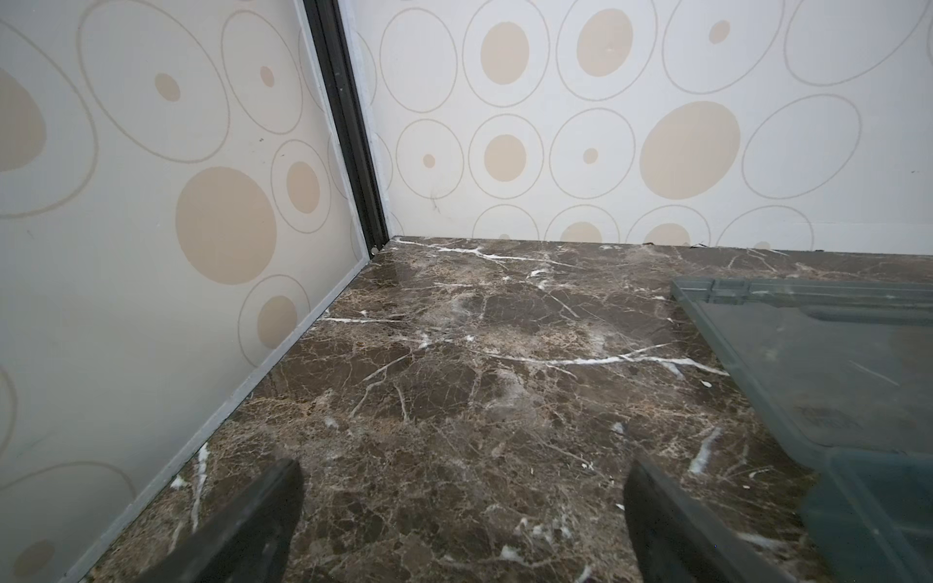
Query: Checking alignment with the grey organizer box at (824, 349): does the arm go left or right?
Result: right
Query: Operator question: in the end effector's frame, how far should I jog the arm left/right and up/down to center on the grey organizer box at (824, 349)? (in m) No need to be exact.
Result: right: 0.29 / down: 0.07
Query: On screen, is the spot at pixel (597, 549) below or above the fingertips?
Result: below
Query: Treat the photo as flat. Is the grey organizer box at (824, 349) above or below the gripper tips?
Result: above
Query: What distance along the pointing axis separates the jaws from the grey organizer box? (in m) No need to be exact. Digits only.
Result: 0.15
